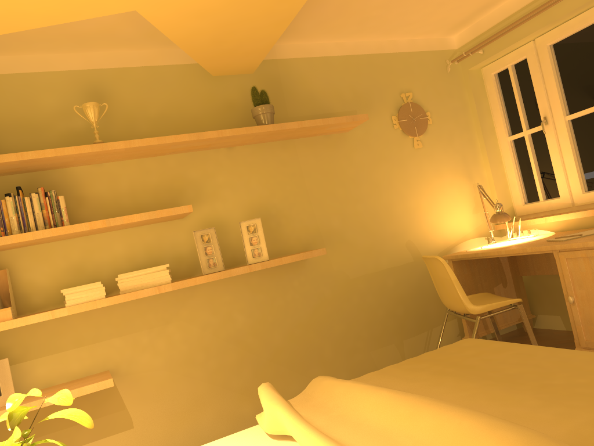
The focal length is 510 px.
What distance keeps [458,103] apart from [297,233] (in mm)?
1789

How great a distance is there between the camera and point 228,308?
318 centimetres

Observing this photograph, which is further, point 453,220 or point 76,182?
point 453,220

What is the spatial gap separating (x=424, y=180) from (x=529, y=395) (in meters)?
2.47

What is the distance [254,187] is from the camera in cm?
335

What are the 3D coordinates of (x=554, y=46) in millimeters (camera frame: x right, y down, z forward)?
(1793, -1227, 3584)

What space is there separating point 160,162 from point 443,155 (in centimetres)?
215

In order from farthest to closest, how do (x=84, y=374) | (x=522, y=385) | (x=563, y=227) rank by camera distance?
1. (x=563, y=227)
2. (x=84, y=374)
3. (x=522, y=385)

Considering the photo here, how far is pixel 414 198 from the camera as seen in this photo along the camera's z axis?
151 inches

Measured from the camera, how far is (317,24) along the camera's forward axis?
335 centimetres

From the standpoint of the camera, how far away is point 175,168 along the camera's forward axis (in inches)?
124

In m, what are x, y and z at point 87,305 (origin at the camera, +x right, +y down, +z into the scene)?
(-1.06, 0.41, 2.59)

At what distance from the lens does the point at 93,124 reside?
2.86 meters

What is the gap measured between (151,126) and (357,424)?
7.21ft

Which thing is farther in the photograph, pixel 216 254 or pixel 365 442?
pixel 216 254

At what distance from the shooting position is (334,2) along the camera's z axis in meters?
3.09

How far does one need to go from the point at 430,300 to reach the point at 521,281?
2.49 ft

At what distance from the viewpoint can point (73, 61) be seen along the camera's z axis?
9.83ft

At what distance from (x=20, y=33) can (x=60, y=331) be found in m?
1.58

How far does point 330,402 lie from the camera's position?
193cm

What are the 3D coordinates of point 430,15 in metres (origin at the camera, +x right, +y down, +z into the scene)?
(0.94, -1.46, 3.62)

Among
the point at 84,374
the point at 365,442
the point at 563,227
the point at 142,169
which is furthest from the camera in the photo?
the point at 563,227

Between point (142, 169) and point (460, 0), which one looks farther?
point (460, 0)
